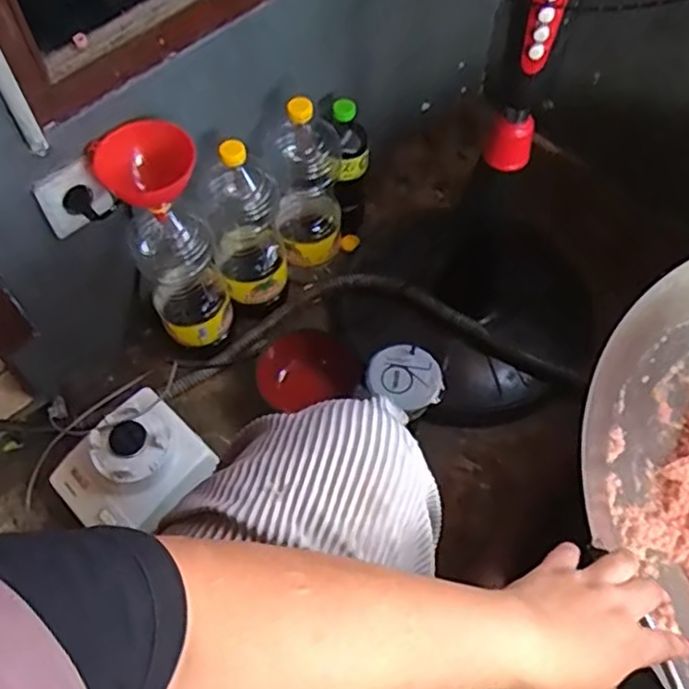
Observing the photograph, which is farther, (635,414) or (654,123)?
(654,123)

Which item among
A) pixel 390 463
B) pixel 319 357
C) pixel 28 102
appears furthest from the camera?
pixel 319 357

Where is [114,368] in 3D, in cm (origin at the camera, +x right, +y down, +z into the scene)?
(-33.0, 3.4, 94.1)

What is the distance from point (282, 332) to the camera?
3.188 feet

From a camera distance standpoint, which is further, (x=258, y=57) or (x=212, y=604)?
(x=258, y=57)

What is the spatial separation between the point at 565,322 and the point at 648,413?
29.6cm

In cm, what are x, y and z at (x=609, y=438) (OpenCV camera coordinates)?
(25.6, 9.2, 65.9)

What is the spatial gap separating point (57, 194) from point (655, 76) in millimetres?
817

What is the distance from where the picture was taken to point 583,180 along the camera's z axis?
115.7cm

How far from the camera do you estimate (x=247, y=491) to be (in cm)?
39.0

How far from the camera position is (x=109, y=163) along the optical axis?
0.694 m

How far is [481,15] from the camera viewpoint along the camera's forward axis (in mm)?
1017

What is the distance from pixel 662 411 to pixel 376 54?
0.599m

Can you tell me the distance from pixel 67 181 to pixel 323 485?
0.477 metres

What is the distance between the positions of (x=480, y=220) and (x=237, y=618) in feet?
2.319

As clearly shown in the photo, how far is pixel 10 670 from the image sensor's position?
212mm

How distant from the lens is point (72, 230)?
73.1 centimetres

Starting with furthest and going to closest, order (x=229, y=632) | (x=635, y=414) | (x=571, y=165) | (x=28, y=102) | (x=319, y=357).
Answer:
1. (x=571, y=165)
2. (x=319, y=357)
3. (x=635, y=414)
4. (x=28, y=102)
5. (x=229, y=632)

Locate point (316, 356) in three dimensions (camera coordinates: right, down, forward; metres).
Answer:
(-0.041, 0.017, 0.937)

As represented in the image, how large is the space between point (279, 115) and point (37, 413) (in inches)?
20.17

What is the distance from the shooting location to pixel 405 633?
13.02 inches

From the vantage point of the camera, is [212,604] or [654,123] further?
[654,123]

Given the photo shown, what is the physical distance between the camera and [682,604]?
2.140ft
